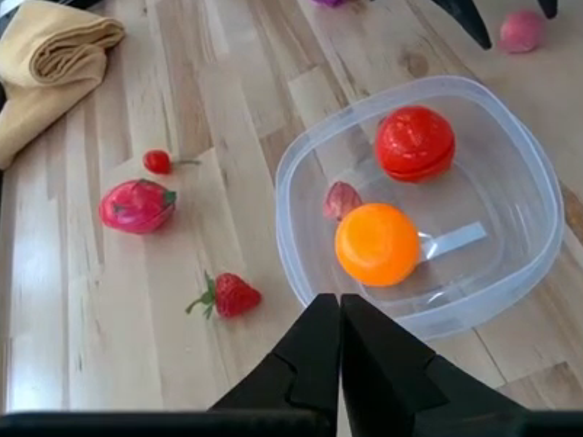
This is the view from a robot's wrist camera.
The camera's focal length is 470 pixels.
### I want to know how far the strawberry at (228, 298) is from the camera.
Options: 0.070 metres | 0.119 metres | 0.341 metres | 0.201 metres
0.341 metres

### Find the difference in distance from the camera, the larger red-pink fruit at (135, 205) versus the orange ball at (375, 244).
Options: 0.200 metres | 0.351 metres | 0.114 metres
0.114 metres

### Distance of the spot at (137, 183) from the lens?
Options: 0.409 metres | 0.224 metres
0.409 metres

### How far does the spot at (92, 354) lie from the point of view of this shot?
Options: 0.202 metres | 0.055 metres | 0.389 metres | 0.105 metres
0.389 metres

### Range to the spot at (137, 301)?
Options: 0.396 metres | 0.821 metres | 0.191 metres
0.396 metres

